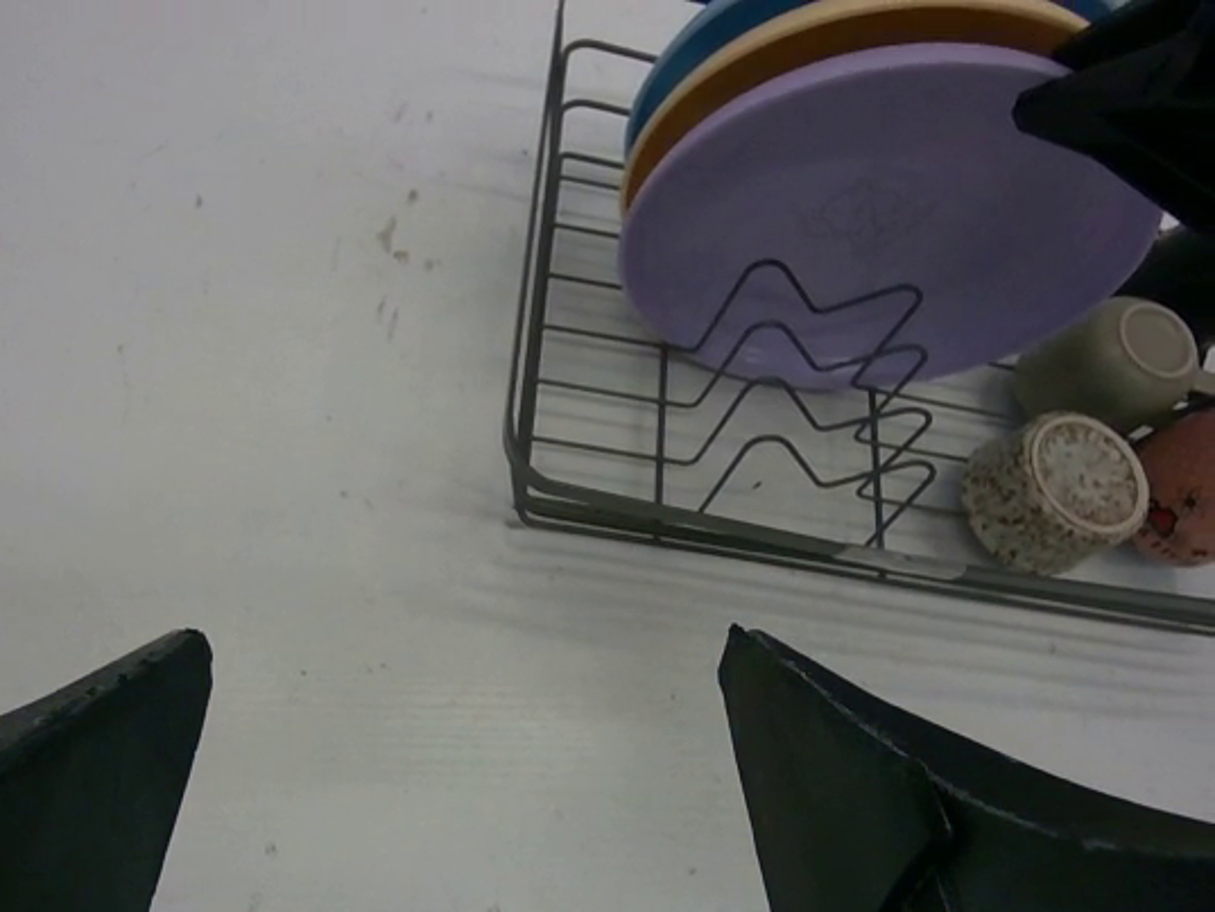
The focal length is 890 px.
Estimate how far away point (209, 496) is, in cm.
38.9
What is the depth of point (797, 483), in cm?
43.8
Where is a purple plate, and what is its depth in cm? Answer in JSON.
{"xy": [876, 168], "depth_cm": 31.5}
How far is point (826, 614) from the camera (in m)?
0.42
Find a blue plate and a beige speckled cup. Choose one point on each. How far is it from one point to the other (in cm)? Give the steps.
Blue plate: pixel (704, 44), depth ≈ 31.9 cm
Beige speckled cup: pixel (1057, 492), depth ≈ 38.9 cm
Gap in the image plane ≈ 23.5 cm
Depth gap = 38.9 - 31.9 = 7.0 cm
Straight-line distance = sqrt(gap in the image plane^2 + depth gap^2) = sqrt(23.5^2 + 7.0^2) = 24.5 cm
